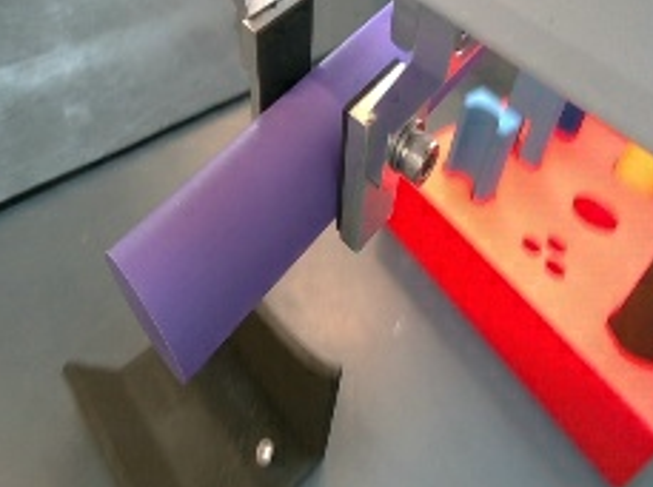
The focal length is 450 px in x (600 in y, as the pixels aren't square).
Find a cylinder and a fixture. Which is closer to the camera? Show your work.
Cylinder: pixel (240, 254), depth ≈ 12.5 cm
Fixture: pixel (201, 457), depth ≈ 26.6 cm
Comparison: 12.5 < 26.6
Closer to the camera: cylinder
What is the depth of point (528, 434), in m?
0.30
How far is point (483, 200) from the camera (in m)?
0.35
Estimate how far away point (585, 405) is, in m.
0.28
